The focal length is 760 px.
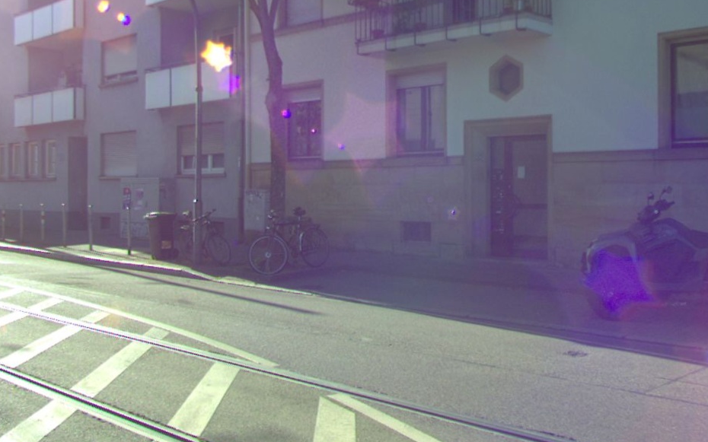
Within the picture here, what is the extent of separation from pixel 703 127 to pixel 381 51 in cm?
591

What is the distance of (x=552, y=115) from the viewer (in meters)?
12.7

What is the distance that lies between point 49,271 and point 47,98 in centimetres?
1172

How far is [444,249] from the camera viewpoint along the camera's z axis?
47.5ft

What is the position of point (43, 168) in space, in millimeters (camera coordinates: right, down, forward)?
(-10772, -1816, 27023)

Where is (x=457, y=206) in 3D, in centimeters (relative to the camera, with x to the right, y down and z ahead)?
(197, -27, 1424)

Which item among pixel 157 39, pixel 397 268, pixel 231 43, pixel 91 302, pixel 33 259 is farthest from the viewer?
pixel 231 43

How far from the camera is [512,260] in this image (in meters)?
14.0

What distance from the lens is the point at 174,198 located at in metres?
21.0

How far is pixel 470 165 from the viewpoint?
14.1 m

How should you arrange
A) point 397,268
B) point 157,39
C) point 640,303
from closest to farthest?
1. point 640,303
2. point 397,268
3. point 157,39

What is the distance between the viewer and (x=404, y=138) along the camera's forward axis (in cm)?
1552

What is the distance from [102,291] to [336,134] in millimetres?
6342

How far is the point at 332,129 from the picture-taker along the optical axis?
16579 millimetres

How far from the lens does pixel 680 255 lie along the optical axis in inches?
335

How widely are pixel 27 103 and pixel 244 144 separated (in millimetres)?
11945

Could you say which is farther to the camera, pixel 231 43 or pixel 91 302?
pixel 231 43

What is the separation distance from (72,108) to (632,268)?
20.1 metres

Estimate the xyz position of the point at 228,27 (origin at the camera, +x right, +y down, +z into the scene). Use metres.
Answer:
(-3.54, -5.29, 21.30)

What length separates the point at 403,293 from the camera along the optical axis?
1152cm

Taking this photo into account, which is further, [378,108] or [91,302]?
[378,108]

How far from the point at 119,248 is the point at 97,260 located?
3.00 m

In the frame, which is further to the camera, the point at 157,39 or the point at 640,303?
the point at 157,39
